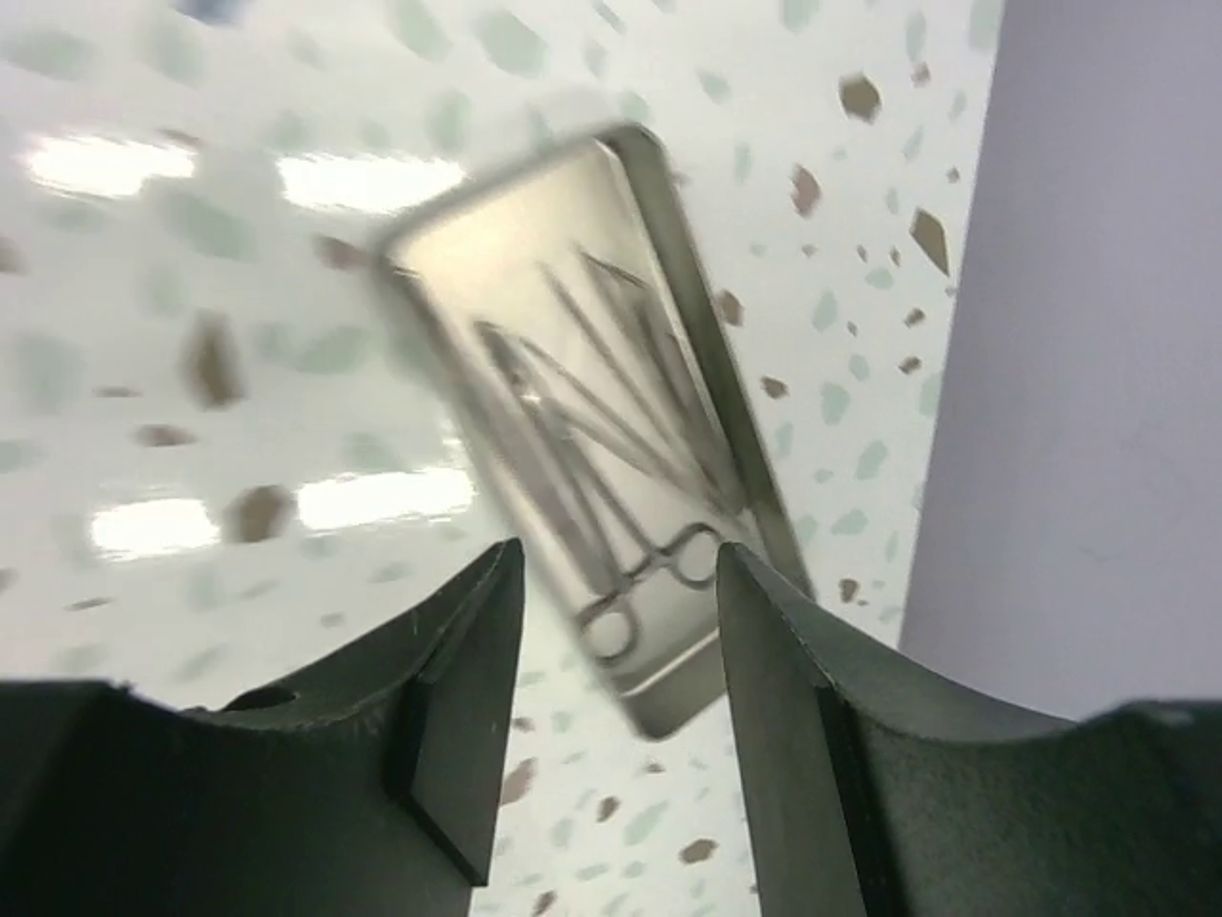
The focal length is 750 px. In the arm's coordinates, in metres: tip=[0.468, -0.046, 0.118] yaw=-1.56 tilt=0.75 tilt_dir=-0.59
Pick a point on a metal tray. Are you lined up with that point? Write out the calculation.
Metal tray: at (548, 277)
Going straight down, the gripper lands at: (467, 443)
Error right in the image ≈ 0.029 m
Error up in the image ≈ 0.051 m
Image right, in the arm's axes = (cos(yaw), sin(yaw)) = (cos(-1.56), sin(-1.56)) = (0.011, -1.000)
Image up, in the arm's axes = (-sin(yaw), cos(yaw)) = (1.000, 0.011)
Move = error right × image right + error up × image up = 0.029 × (0.011, -1.000) + 0.051 × (1.000, 0.011) = (0.051, -0.028) m
Goal = tip + move = (0.468, -0.046) + (0.051, -0.028) = (0.519, -0.074) m
Distance to move = √(0.051² + (-0.028)²) = 0.058 m
Lined up (within 0.02 m)? 0.058 ≥ 0.02, so no
